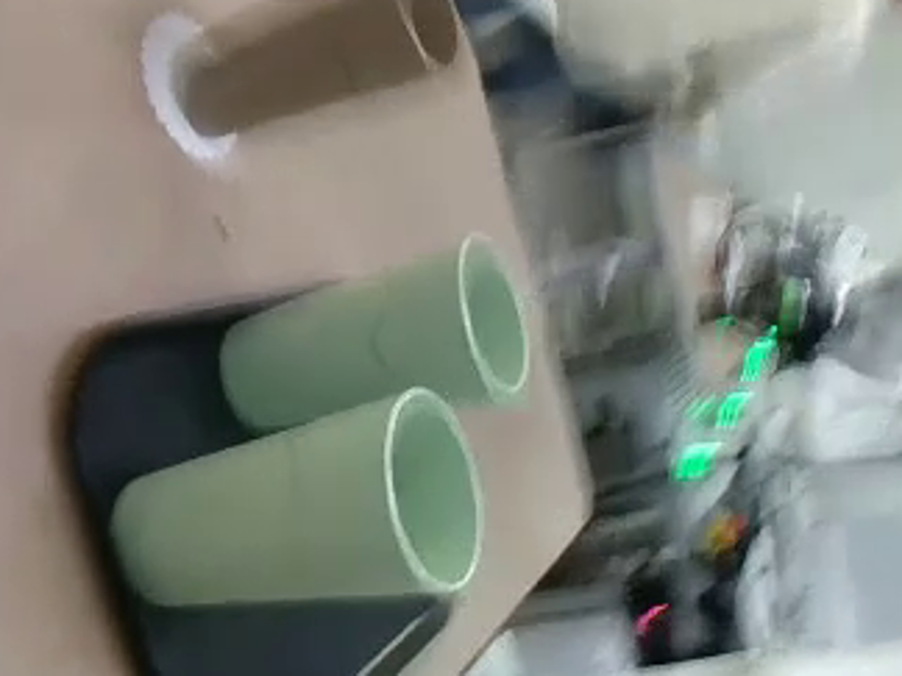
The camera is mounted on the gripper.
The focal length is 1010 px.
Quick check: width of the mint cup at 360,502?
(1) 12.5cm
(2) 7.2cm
2
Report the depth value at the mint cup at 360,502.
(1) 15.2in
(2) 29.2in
1
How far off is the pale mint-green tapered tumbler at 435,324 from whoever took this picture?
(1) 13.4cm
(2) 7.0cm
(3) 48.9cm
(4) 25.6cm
3
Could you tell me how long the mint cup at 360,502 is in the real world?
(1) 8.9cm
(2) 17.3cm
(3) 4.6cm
2
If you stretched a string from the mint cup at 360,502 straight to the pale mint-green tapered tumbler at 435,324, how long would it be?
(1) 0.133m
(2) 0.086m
1
